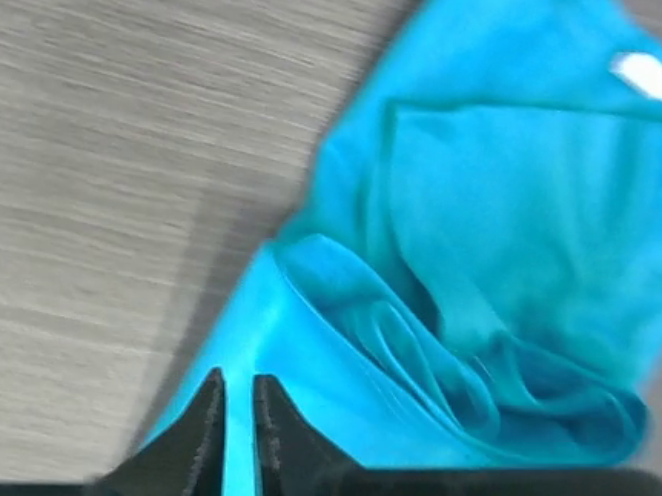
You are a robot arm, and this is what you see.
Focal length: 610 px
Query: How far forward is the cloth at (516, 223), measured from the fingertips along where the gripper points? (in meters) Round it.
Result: 0.13 meters
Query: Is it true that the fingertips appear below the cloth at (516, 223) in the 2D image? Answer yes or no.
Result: Yes
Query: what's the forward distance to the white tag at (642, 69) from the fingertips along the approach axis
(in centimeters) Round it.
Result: 19 centimeters
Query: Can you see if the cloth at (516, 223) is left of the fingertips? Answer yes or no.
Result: No
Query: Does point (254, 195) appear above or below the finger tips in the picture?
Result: Above
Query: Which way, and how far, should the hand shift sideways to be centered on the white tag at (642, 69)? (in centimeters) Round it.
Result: Right 19 centimeters
